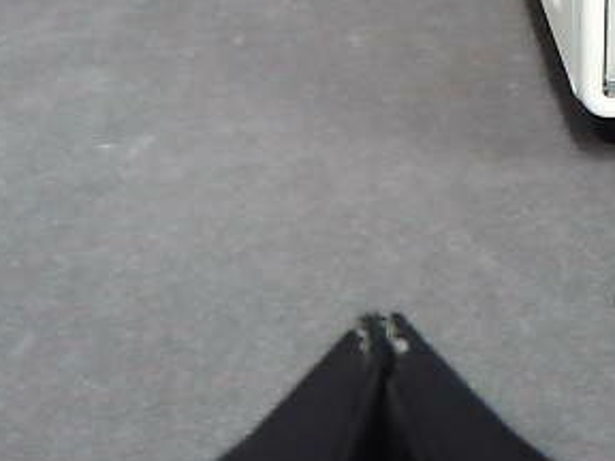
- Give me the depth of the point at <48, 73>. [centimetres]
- about 47.6 centimeters
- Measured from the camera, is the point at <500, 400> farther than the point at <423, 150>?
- no
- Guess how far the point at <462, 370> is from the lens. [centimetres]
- about 28.4 centimeters
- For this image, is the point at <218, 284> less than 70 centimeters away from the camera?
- yes
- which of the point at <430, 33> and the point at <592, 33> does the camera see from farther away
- the point at <430, 33>
